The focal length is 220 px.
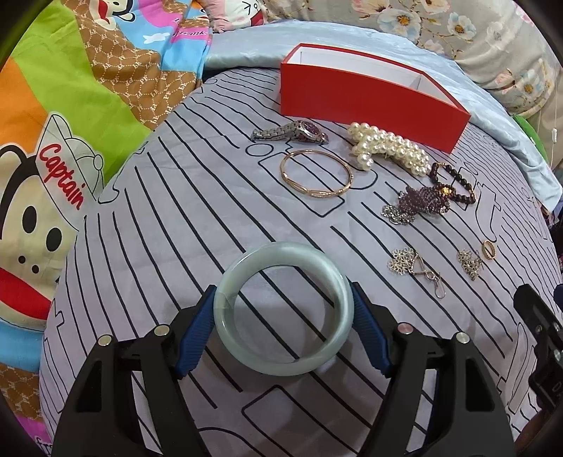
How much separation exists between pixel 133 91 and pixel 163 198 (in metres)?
0.290

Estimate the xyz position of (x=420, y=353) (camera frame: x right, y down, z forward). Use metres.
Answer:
(0.048, 0.043, 0.054)

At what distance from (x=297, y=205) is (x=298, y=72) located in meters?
0.144

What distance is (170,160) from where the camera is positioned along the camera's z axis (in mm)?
182

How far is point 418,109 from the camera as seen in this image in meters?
0.177

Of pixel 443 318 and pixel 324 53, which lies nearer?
pixel 443 318

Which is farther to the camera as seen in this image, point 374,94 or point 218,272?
point 374,94

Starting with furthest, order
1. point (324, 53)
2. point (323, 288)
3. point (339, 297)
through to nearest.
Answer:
point (324, 53) → point (323, 288) → point (339, 297)

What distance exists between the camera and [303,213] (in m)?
0.153

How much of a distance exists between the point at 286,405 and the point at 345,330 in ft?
0.184

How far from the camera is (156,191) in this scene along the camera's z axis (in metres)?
0.161

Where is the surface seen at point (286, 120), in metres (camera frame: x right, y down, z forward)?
(0.006, -0.122, 0.222)

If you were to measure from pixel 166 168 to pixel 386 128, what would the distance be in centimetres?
23.9

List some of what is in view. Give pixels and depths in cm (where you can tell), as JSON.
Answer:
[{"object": "bangle", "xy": [242, 281]}, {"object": "sheet", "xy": [197, 218], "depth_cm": 14.9}]

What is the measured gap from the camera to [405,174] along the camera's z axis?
18.0 centimetres

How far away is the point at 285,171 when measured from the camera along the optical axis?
0.176 meters

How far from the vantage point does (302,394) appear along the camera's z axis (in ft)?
0.303

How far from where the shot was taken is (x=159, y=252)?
0.440 feet
